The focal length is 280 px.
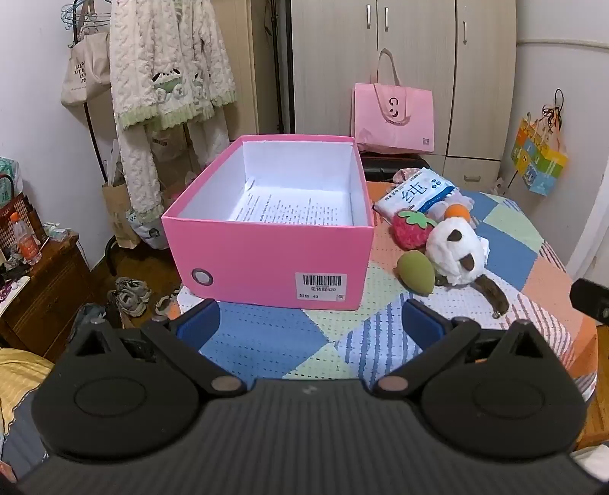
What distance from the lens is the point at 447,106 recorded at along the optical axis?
1029mm

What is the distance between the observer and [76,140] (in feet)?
3.105

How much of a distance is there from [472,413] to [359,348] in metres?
0.226

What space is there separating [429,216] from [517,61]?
1.230 metres

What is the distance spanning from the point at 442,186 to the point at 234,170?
1.144 ft

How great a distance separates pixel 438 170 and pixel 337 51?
0.703 m

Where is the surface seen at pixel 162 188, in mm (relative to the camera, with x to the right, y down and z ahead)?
(-735, -237, 1292)

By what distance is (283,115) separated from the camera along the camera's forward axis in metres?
1.341

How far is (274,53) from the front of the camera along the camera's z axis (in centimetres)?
116.8

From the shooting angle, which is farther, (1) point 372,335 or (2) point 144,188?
(2) point 144,188

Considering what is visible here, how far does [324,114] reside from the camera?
1.081 metres

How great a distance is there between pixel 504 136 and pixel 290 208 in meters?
1.234

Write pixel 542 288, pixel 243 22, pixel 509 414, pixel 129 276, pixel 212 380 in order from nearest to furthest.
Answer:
pixel 509 414 < pixel 212 380 < pixel 542 288 < pixel 243 22 < pixel 129 276

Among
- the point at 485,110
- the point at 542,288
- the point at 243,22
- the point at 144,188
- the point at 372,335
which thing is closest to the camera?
the point at 372,335

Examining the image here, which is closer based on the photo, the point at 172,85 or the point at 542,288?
the point at 542,288

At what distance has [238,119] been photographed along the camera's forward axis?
1.201 meters

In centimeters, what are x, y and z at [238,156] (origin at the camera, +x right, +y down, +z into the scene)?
(-12.4, -14.1, 48.6)

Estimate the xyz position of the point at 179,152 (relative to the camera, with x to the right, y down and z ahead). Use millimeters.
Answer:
(-633, -407, 1266)

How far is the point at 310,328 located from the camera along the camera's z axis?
279mm

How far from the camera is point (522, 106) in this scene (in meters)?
0.924

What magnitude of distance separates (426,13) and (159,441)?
130.4 centimetres

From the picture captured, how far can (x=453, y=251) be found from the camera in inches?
11.72

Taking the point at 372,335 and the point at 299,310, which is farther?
the point at 299,310
